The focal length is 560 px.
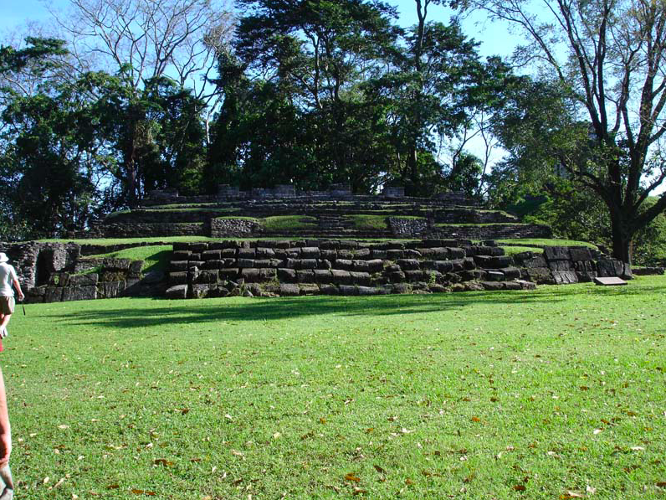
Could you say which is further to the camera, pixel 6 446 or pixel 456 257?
pixel 456 257

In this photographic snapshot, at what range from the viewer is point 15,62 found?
34.2m

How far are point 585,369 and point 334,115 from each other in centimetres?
3270

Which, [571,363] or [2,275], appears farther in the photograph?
[571,363]

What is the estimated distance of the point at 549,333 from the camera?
23.8 ft

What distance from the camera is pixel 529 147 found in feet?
64.6

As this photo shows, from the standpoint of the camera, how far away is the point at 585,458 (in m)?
3.46

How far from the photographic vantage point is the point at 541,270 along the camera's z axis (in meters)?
16.4

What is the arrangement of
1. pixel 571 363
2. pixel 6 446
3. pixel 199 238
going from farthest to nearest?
1. pixel 199 238
2. pixel 571 363
3. pixel 6 446

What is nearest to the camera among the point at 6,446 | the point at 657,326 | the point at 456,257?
the point at 6,446

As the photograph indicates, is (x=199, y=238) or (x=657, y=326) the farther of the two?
(x=199, y=238)

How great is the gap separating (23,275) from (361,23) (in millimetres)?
26826

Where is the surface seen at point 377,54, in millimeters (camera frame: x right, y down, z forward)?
(2888, -12631, 36219)

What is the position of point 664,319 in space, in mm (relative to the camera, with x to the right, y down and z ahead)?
(4635, 970, 7844)

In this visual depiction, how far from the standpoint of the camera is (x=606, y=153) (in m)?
19.0

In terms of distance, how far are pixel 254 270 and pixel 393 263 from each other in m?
3.91

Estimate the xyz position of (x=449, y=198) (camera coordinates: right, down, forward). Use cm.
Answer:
(601, -263, 2891)

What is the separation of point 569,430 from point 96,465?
320 centimetres

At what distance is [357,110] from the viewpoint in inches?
1422

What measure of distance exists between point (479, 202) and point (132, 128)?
21827 millimetres

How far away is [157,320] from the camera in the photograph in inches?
381

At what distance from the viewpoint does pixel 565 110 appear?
1956 centimetres

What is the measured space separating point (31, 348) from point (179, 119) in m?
34.0
